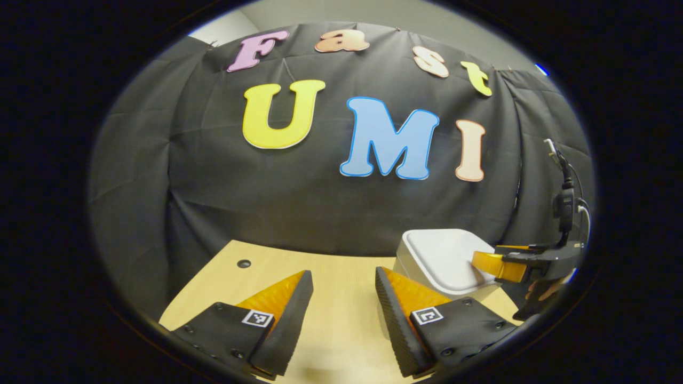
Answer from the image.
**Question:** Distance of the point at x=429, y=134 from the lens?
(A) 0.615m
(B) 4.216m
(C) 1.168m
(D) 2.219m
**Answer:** (A)

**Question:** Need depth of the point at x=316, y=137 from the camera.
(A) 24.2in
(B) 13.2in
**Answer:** (A)

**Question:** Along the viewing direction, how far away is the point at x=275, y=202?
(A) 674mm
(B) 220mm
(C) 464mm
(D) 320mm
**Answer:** (A)

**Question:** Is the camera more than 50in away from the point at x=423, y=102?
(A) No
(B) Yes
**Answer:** (A)

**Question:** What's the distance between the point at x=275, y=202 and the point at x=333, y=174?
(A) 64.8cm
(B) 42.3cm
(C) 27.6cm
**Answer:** (C)

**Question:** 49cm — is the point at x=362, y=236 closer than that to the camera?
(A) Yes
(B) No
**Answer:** (B)

